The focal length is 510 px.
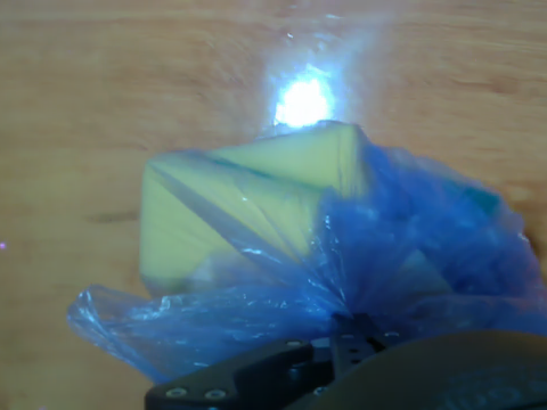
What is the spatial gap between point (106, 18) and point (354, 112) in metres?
0.21

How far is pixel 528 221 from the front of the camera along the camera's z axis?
387 mm

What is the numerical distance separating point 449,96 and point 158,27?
227 mm

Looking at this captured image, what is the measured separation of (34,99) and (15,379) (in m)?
0.23

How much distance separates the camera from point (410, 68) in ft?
1.26

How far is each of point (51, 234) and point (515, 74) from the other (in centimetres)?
37.9

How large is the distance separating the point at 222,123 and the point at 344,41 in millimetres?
111

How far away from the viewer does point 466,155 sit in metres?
0.39

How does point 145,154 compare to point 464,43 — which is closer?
point 464,43

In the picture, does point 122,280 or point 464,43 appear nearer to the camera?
point 464,43

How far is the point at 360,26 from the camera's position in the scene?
38.6 cm

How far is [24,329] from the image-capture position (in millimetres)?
430

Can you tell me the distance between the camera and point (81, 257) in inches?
16.56

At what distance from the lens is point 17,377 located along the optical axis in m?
0.43

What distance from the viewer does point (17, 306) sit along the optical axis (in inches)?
16.90

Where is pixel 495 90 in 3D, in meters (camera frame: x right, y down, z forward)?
(0.162, -0.084, 0.382)

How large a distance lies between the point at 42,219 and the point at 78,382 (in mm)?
139

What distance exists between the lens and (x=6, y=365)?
0.43m

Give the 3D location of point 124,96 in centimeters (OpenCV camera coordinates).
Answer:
(-11.8, -8.6, 40.7)

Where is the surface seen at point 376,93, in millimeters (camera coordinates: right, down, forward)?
(77, -83, 389)

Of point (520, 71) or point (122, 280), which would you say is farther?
point (122, 280)
